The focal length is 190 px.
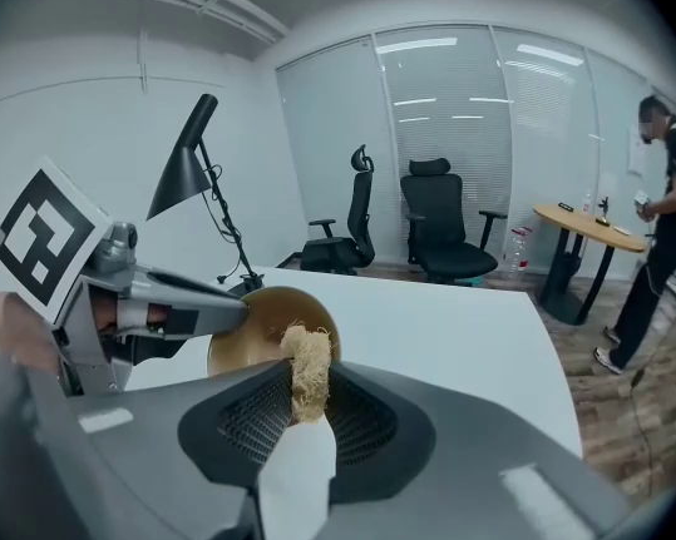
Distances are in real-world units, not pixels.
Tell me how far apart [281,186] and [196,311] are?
6.794ft

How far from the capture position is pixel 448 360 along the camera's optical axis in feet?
0.849

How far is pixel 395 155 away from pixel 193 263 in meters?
1.947

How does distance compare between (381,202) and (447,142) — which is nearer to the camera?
(447,142)

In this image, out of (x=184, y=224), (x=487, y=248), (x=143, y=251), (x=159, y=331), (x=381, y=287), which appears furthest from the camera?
(x=487, y=248)

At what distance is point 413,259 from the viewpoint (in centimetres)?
128.9

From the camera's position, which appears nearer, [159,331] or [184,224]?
[159,331]

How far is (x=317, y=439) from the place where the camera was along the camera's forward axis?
18.5 cm

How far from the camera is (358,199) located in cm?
131.2

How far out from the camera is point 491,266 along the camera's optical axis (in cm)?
100.5

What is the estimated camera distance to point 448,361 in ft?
0.843

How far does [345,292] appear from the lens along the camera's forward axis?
0.446 metres

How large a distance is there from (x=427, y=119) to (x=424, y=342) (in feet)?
6.090

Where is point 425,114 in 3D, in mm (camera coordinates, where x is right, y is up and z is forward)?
(789, 1320, 1309)

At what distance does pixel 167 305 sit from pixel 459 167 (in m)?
2.001

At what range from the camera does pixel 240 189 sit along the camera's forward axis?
1.489m

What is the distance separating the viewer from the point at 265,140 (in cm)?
161.8

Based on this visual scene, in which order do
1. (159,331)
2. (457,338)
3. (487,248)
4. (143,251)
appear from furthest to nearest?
(487,248) → (143,251) → (457,338) → (159,331)

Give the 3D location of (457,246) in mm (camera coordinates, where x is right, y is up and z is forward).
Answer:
(876, 171, 1296)

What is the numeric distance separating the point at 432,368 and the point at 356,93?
2113mm

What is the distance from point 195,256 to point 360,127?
1.843 meters

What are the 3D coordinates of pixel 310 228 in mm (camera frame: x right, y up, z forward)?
(-334, 510, 2280)

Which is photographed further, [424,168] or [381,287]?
[424,168]
